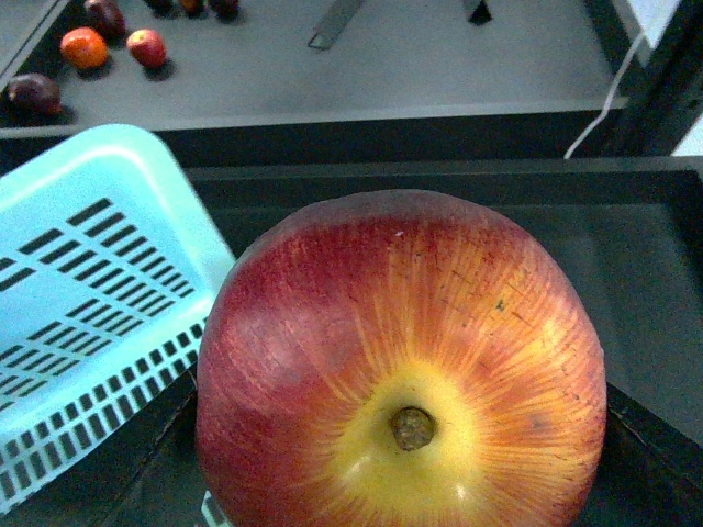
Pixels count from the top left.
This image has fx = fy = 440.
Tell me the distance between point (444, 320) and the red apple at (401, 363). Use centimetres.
0.9 centimeters
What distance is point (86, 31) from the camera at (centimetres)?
93.1 centimeters
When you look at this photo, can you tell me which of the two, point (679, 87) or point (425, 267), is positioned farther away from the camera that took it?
point (679, 87)
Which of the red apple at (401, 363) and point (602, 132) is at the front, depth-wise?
the red apple at (401, 363)
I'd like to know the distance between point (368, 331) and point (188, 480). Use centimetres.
4.5 centimeters
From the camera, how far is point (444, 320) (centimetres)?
6.2 centimeters
